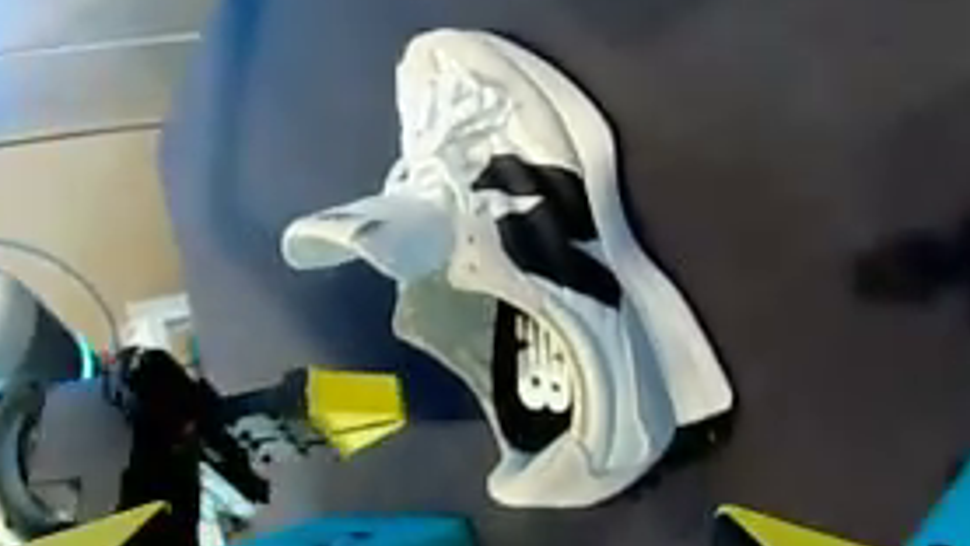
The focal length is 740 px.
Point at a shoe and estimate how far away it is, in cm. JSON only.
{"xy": [502, 239], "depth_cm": 35.1}
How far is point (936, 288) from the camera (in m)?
0.255
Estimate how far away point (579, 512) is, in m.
0.460
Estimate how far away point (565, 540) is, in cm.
47.8
